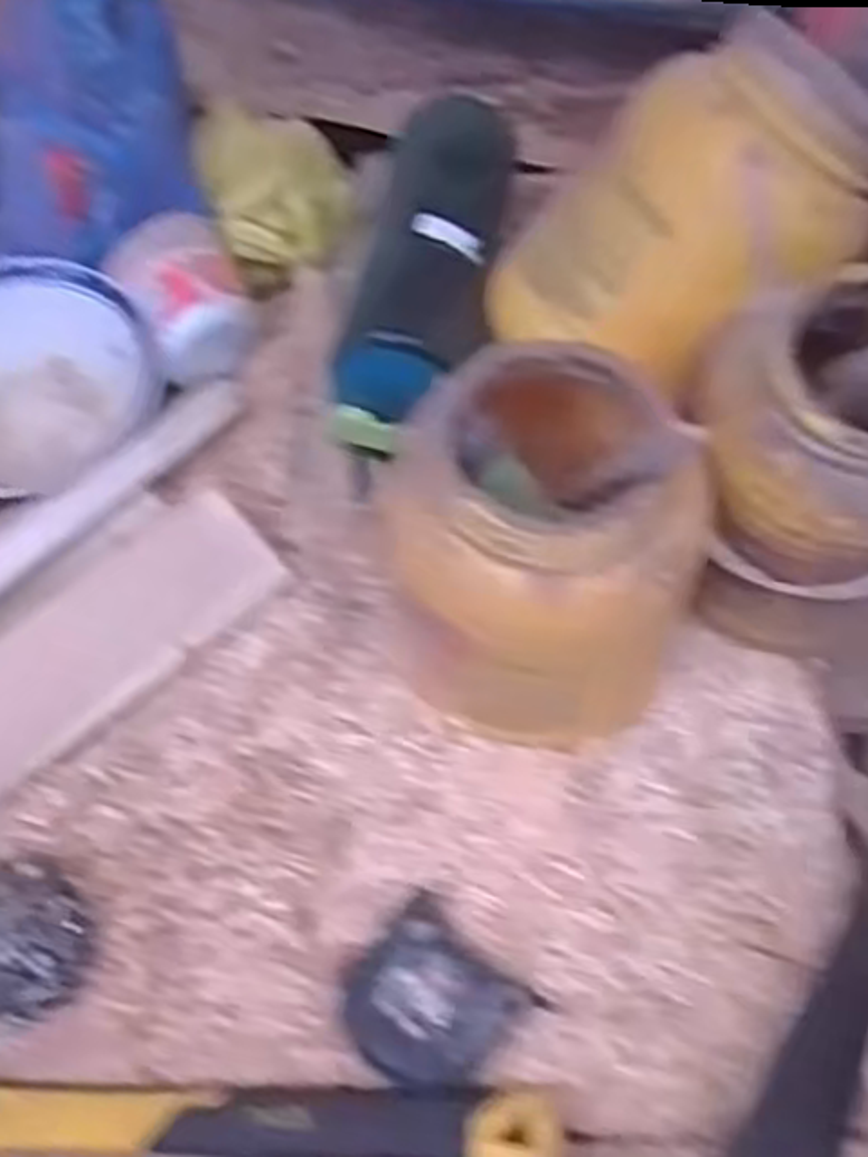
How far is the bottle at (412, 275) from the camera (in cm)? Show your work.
Edge pixels: (478, 97), (376, 457)
Physical size ≈ 24.0 cm
Apparent size = √((478 − 376)² + (457 − 97)²) = 374 px
Focal length ≈ 1300 px
Depth = focal length × physical size ÷ apparent size = 1300 × 24.0 ÷ 374 = 83.4 cm
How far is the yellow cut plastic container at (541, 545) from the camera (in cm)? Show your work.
Edge pixels: (541, 342), (541, 744)
Physical size ≈ 21.7 cm
Apparent size = 744 − 342 = 402 px
Depth = focal length × physical size ÷ apparent size = 1300 × 21.7 ÷ 402 = 70.2 cm
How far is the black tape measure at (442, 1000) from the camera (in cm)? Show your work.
Edge pixels: (479, 950), (373, 1067)
Physical size ≈ 8.2 cm
Apparent size = √((479 − 373)² + (1067 − 950)²) = 158 px
Depth = focal length × physical size ÷ apparent size = 1300 × 8.2 ÷ 158 = 67.5 cm
